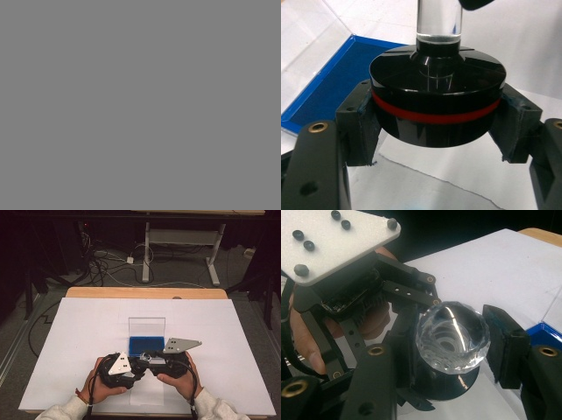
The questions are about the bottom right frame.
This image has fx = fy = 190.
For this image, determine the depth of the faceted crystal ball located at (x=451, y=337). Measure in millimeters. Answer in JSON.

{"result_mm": 89}

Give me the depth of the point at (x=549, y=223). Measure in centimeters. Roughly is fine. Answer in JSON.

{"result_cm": 119}

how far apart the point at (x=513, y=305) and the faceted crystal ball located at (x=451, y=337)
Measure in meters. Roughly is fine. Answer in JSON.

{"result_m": 0.24}

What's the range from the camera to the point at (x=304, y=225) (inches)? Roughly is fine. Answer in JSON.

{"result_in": 4}

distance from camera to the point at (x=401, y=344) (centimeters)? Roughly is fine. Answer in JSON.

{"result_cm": 8}

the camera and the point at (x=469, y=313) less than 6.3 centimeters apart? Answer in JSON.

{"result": false}

